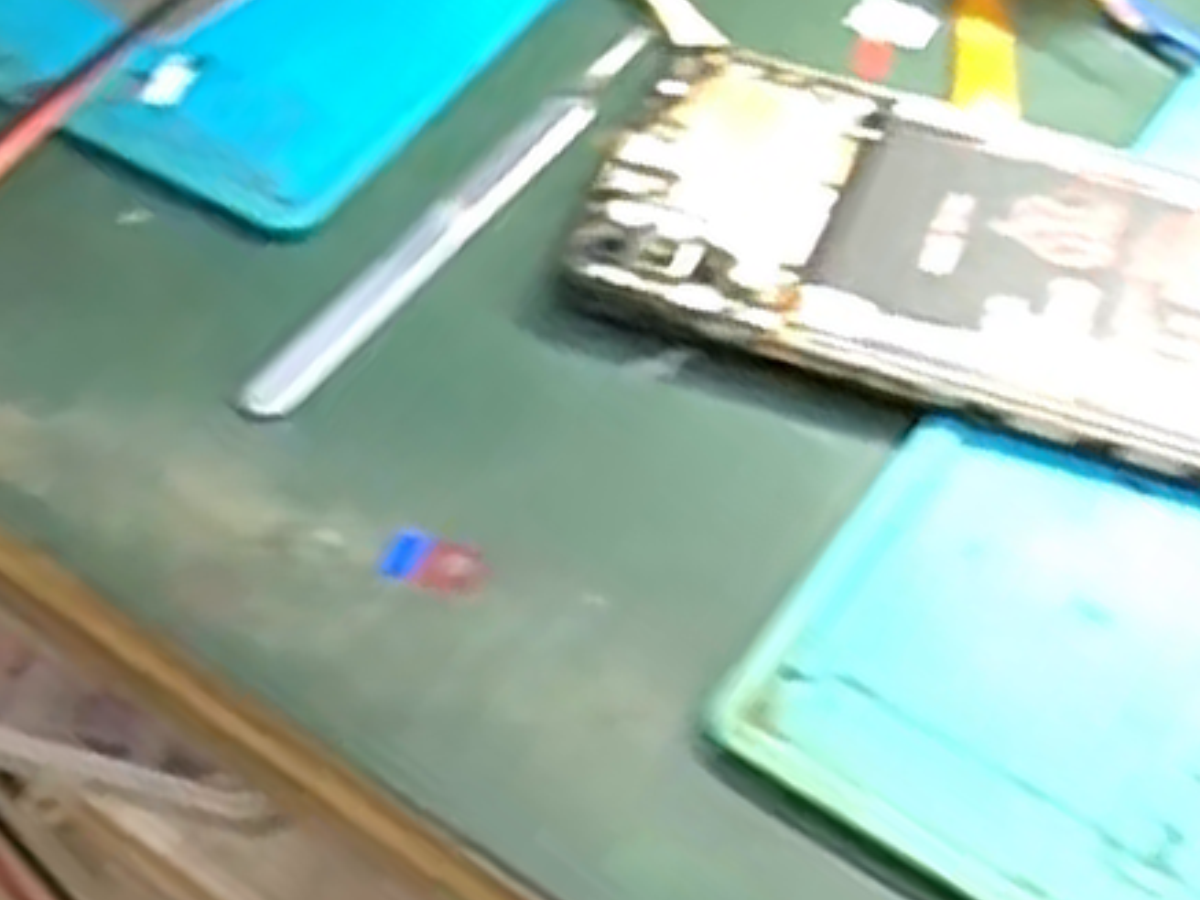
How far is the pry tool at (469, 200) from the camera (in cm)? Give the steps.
Edges: (248, 416), (651, 35)
Real size across the line of sight ~ 10.8 cm
Size in pixels = sqrt((651 - 248)**2 + (416 - 35)**2) = 555 px
Focal length ~ 1920 px
Distance from the camera = focal length * real size / size in pixels = 1920 * 10.8 / 555 = 37.4 cm
